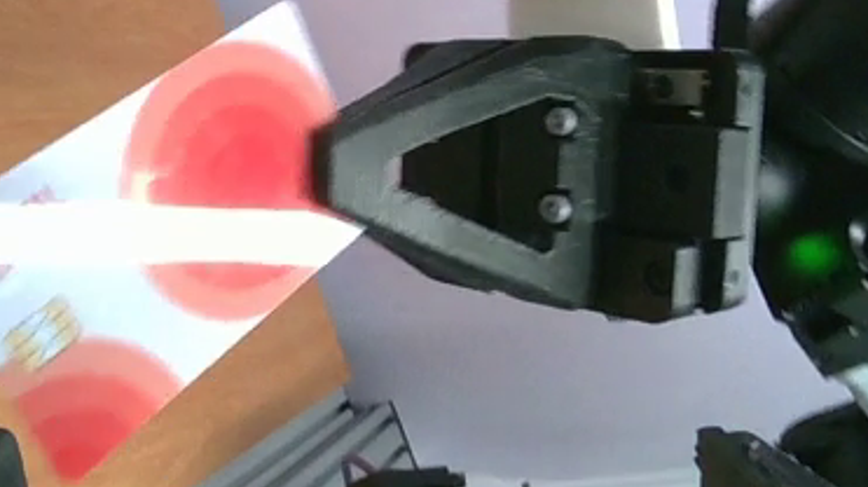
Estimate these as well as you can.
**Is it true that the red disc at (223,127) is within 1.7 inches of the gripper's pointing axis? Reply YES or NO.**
YES

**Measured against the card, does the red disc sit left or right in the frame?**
right

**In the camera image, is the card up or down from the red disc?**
down

